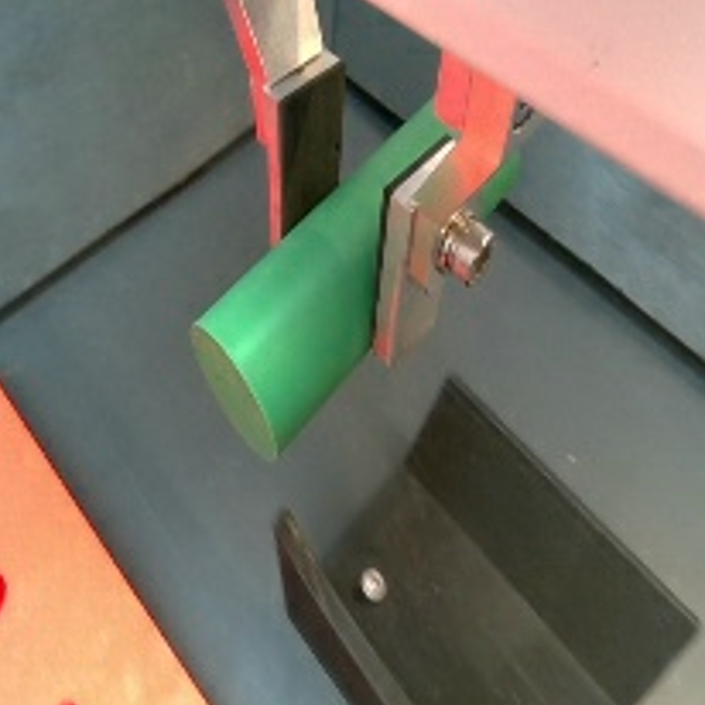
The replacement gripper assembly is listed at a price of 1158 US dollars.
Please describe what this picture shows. A gripper with two padded fingers holds a green cylinder above a dark, open channel-shaped holder.
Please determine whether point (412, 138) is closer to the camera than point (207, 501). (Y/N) Y
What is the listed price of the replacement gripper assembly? 1158 US dollars.
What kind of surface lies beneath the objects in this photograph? A flat, dark blue-grey surface.
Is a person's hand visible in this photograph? No, none is visible.
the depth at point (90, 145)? 314mm
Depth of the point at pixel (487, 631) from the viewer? 226mm
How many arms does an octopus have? An octopus has eight arms.
